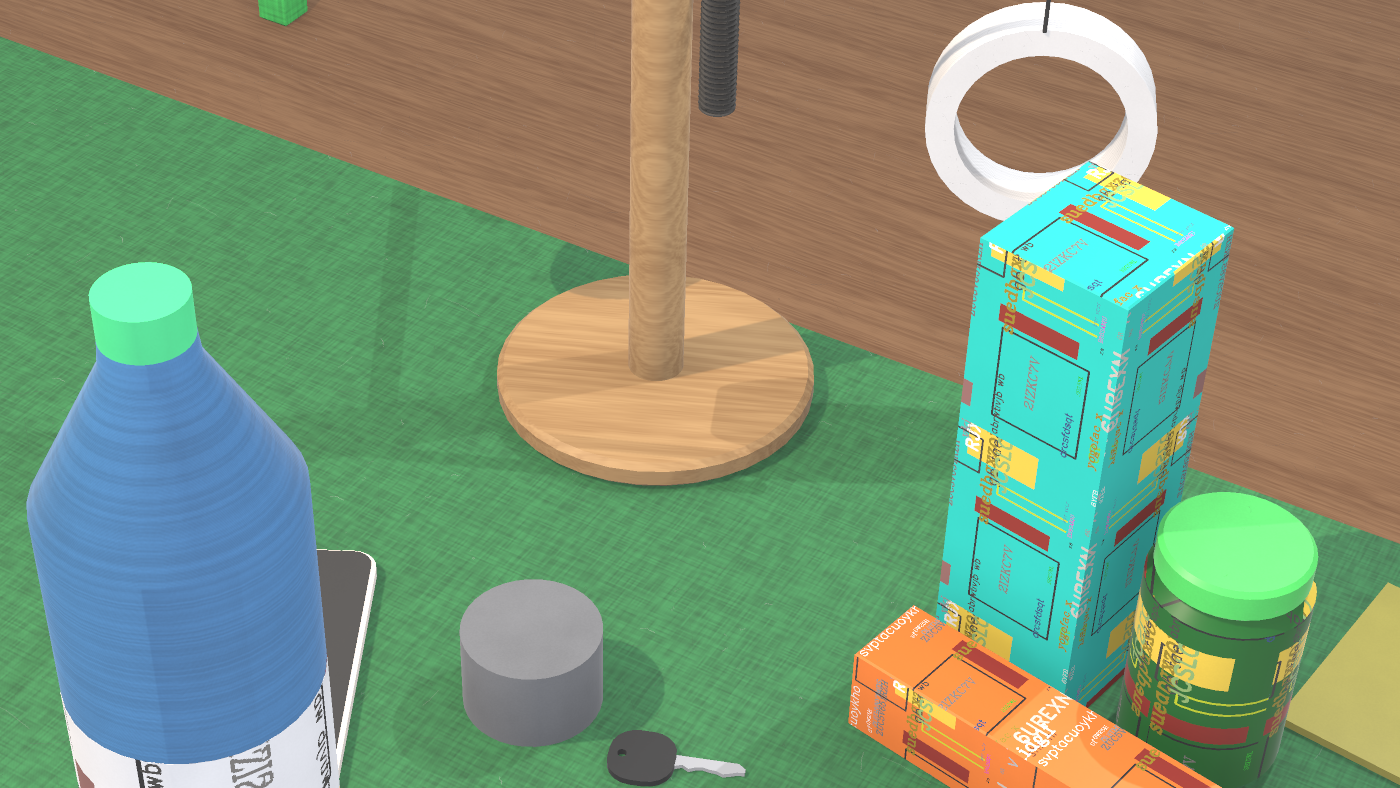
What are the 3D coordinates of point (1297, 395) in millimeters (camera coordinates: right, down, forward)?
(545, 1, 2260)

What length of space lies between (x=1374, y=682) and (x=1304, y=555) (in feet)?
0.417

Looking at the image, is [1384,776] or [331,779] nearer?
[331,779]

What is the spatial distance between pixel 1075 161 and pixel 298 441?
1528 millimetres

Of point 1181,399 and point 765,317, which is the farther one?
point 765,317

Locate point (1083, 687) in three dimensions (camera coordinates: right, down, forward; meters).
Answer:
(0.159, 0.121, 1.024)

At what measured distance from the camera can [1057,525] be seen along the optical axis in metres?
0.966

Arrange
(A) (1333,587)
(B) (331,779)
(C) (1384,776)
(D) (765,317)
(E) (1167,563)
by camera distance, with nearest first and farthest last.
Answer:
(B) (331,779)
(E) (1167,563)
(C) (1384,776)
(A) (1333,587)
(D) (765,317)

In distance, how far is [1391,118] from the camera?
2.634 meters

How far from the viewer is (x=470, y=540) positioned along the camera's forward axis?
43.78 inches

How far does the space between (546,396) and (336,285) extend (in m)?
0.153

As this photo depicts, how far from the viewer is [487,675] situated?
39.23 inches

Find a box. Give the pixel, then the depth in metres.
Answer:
(1076, 420), 0.932 metres

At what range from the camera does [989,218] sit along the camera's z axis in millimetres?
2469

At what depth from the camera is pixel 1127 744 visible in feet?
3.177

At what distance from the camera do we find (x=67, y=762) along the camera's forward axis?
1.002 m

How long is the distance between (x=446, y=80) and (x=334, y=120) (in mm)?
138

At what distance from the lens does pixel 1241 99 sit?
265.6 cm
